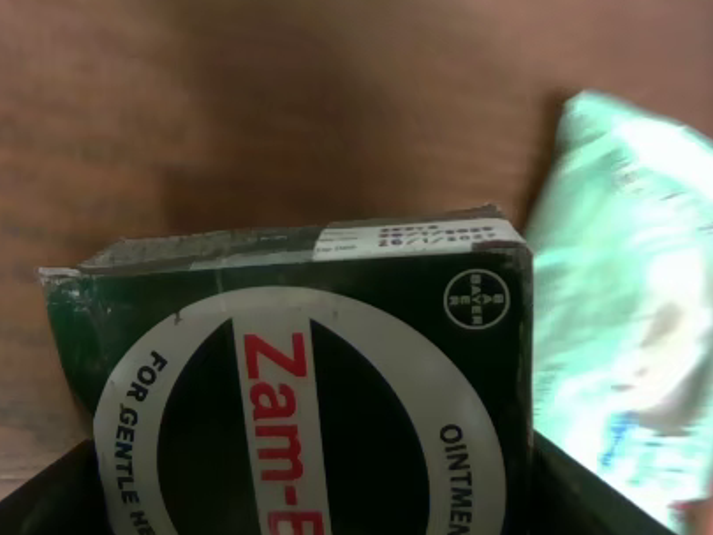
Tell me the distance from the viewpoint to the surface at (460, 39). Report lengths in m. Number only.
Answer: 0.175
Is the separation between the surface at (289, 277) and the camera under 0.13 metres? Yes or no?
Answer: Yes.
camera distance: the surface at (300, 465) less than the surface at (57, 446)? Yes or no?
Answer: Yes.
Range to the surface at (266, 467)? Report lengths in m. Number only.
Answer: 0.079
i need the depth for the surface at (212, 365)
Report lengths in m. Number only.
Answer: 0.075
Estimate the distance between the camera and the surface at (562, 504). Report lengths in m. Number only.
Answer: 0.073
